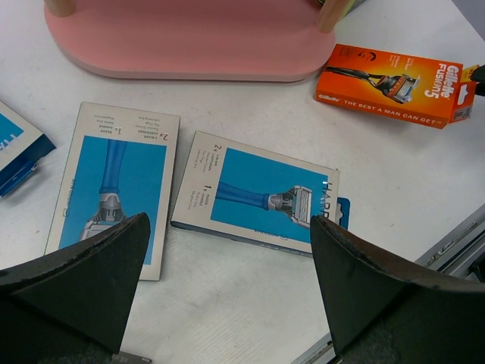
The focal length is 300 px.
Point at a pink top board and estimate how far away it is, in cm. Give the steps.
Pixel: (187, 39)
Opposite edges: (56, 40), (334, 40)
Size in the image = 334 - 56 = 278 px
True size ~ 37.8 cm
Distance = focal length * true size / size in the image = 300 * 37.8 / 278 = 40.8 cm
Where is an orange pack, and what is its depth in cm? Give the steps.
Pixel: (418, 90)
Opposite edges: (321, 75), (473, 99)
Size in the image = sqrt((473 - 321)**2 + (99 - 75)**2) = 154 px
True size ~ 19.9 cm
Distance = focal length * true size / size in the image = 300 * 19.9 / 154 = 38.8 cm
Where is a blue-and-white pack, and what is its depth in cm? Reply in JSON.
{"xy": [24, 144], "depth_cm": 30.7}
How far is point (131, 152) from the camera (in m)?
0.330
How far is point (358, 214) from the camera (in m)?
0.406
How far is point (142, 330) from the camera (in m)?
0.313
